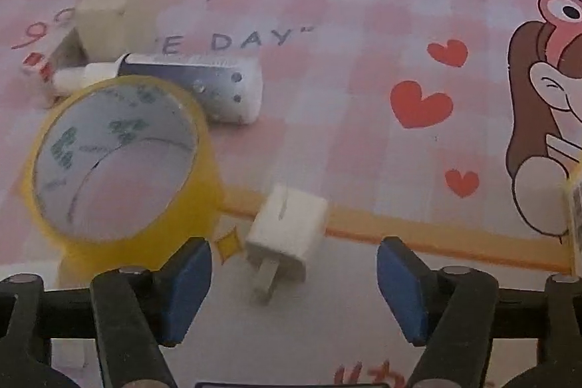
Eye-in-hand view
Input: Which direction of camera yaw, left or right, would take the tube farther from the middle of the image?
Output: right
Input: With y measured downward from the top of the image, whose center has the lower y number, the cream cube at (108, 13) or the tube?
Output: the cream cube
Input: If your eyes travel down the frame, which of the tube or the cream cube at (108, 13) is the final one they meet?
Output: the tube
